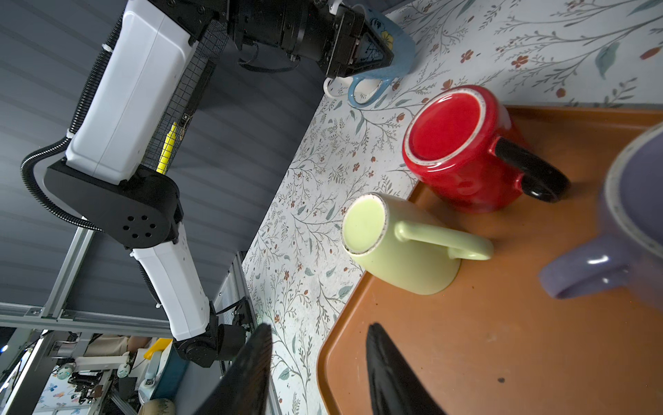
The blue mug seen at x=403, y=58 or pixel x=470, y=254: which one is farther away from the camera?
The blue mug seen at x=403, y=58.
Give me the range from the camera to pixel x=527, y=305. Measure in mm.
~183 millimetres.
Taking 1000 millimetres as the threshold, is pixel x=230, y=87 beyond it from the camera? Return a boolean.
False
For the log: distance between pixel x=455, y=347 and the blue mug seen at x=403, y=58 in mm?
~353 millimetres.
